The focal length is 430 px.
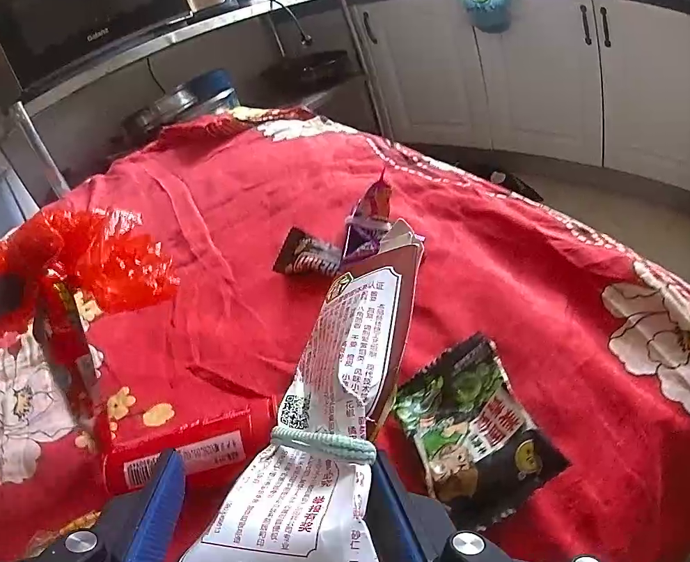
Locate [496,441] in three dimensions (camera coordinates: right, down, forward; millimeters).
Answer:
(55, 54, 137)

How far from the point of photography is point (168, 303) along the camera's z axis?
285 mm

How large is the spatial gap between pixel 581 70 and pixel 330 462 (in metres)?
1.46

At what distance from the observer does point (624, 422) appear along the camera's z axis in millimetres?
150

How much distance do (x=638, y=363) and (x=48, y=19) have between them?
1.00m

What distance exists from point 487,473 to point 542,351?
7.9cm

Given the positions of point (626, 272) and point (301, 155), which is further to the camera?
point (301, 155)

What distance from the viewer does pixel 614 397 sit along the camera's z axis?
0.521 feet

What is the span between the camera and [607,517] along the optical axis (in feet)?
0.41

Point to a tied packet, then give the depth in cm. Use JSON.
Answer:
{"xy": [320, 489], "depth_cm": 8.8}

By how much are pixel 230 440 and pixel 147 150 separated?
615 millimetres

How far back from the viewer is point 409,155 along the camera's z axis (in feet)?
1.28

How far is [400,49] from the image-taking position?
1.39m

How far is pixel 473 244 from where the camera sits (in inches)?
10.55

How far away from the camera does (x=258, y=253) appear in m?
0.30

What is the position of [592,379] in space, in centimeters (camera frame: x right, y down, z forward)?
(11.4, 3.9, 16.7)

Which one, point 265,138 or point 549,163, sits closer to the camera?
point 265,138

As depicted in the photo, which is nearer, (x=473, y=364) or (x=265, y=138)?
(x=473, y=364)
